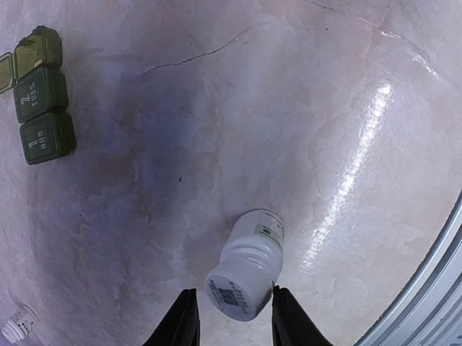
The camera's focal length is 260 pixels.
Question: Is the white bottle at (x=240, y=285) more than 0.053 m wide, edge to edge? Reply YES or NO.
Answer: NO

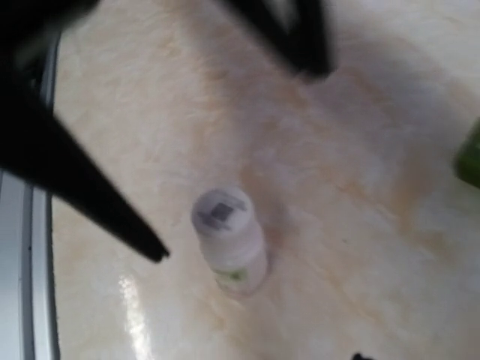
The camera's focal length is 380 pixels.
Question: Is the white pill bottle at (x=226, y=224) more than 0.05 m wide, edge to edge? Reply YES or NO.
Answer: NO

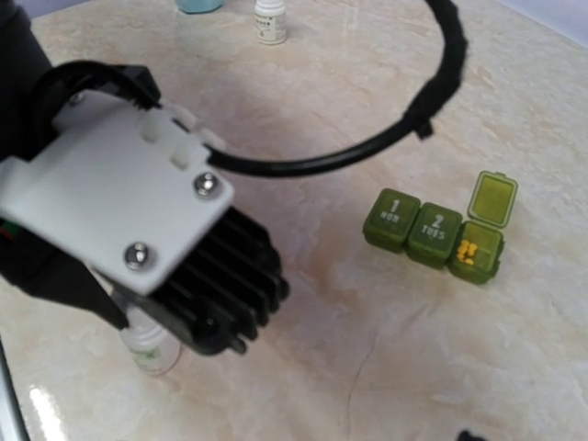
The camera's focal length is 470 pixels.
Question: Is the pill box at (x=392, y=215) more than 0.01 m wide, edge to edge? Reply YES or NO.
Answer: YES

